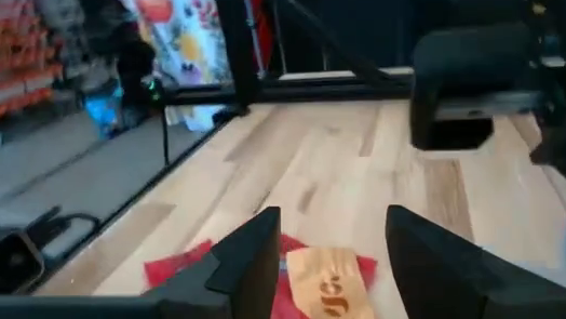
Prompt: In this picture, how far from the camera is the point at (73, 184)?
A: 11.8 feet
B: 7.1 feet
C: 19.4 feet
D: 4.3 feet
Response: B

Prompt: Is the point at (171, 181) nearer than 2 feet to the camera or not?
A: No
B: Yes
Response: B

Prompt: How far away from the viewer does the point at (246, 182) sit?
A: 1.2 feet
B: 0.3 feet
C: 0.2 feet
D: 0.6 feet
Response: A

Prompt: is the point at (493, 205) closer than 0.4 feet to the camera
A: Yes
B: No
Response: B

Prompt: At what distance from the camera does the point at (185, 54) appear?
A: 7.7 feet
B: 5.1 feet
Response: A

